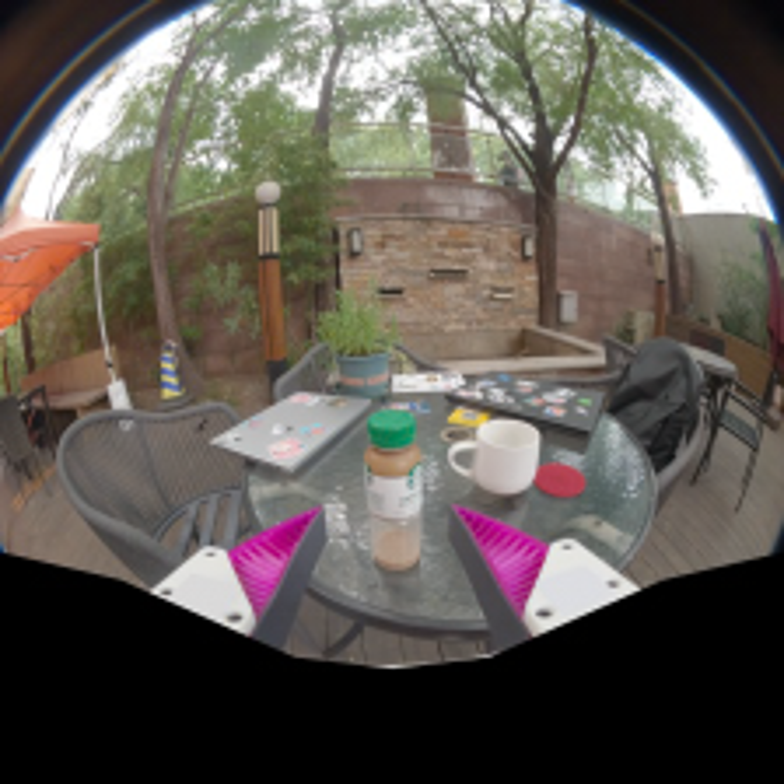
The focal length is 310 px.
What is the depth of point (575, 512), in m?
0.336
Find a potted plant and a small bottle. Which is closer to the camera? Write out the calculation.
Potted plant: at (362, 337), depth ≈ 73.8 cm
Small bottle: at (393, 460), depth ≈ 23.8 cm
Comparison: 23.8 < 73.8
Closer to the camera: small bottle
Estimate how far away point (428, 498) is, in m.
0.408
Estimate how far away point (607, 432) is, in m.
0.523
